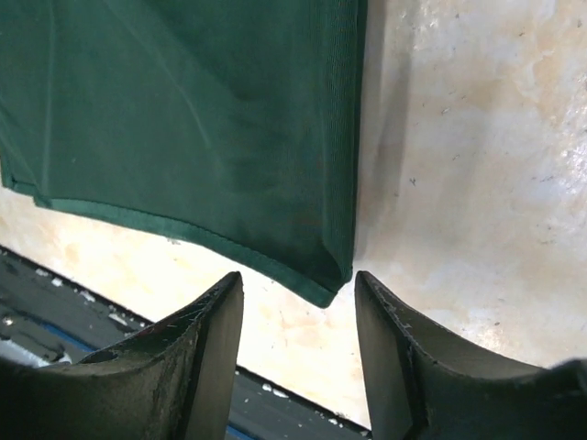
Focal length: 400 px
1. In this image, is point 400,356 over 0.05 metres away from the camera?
Yes
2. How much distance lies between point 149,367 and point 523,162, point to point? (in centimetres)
Approx. 13.1 centimetres
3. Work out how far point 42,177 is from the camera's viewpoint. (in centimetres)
Approx. 25.3 centimetres
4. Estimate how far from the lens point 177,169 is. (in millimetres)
Approx. 204 millimetres
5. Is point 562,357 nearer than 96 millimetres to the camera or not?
No
